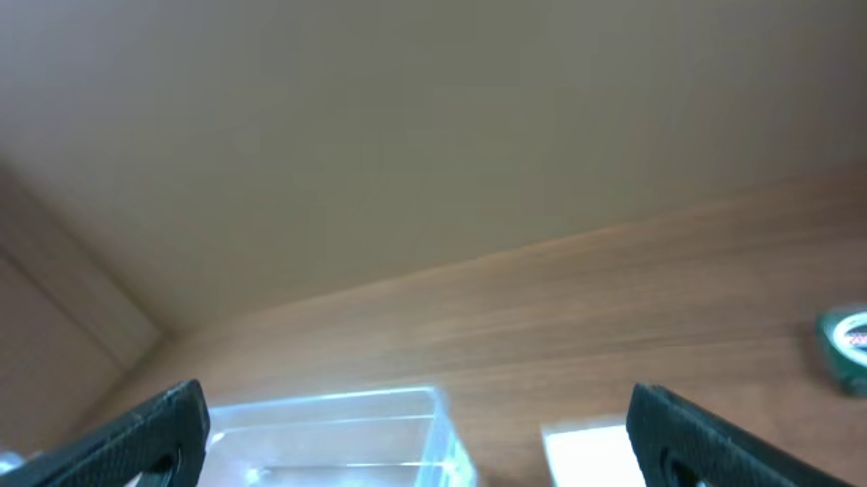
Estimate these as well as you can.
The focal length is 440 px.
left or right of the gripper, the container @ (371, 438)?
Left for the container @ (371, 438).
Up or down from the gripper's aim in the wrist cam: how far to the container @ (371, 438)?
Should be 0.274 metres down.
How far past the fingertips, in the pointing direction, is the container @ (371, 438)?
0.230 metres in the pointing direction.
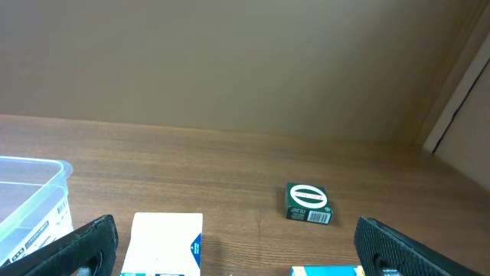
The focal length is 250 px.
left or right of the gripper, the container @ (34, 209)?
Left for the container @ (34, 209).
How far past the fingertips, in the pointing direction, is the container @ (34, 209)?
0.098 metres in the pointing direction.
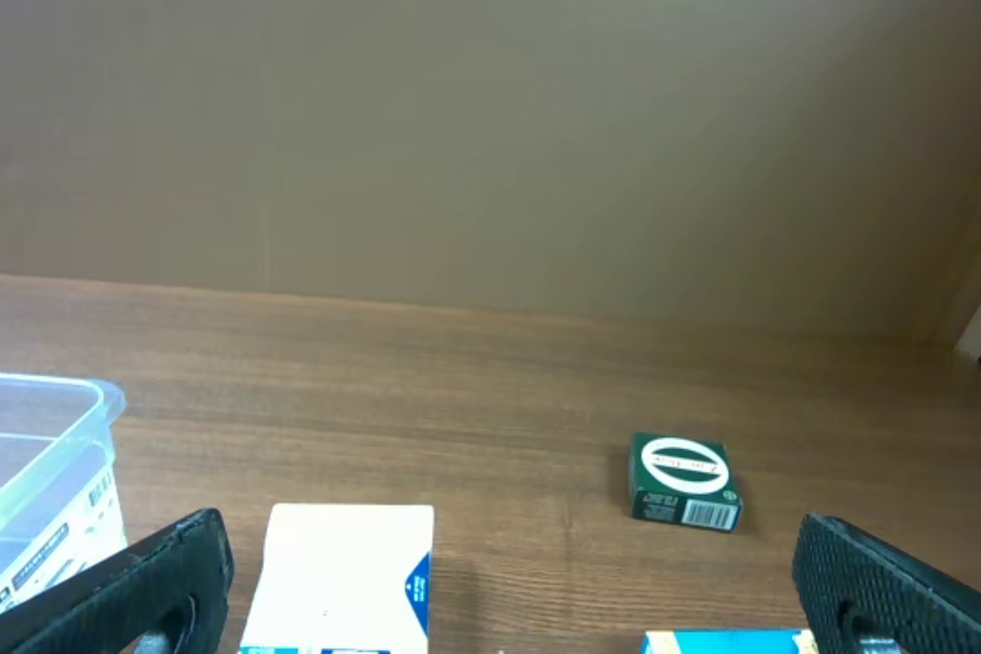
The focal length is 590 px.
left or right of the gripper, the container @ (35, 496)?
Left for the container @ (35, 496).
How far past the fingertips, in the pointing direction, is the container @ (35, 496)?
0.098 metres in the pointing direction.
